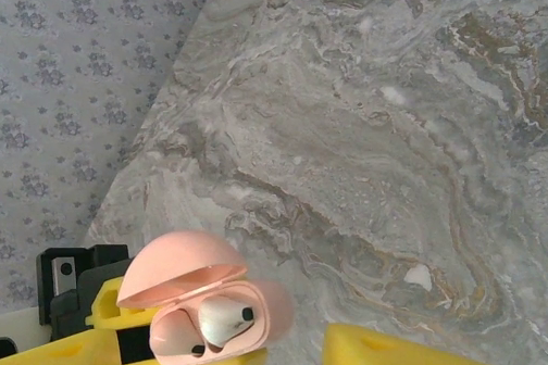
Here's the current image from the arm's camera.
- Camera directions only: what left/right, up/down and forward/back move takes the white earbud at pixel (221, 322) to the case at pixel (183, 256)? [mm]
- 11 mm to the left, 18 mm up and 2 mm forward
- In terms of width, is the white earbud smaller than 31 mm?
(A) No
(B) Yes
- (B)
